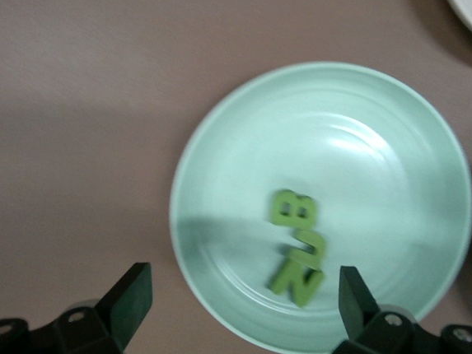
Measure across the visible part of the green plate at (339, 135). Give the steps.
True size ≈ 19.6 cm
Opposite edges: (176, 256), (462, 153)
Apparent size = √((462 − 176)² + (256 − 153)²) = 304 px
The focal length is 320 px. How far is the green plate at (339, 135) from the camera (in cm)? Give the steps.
Depth = focal length × true size / apparent size = 320 × 19.6 / 304 = 20.6 cm
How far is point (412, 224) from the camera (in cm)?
22.6
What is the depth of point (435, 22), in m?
0.223
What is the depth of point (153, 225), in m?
0.230
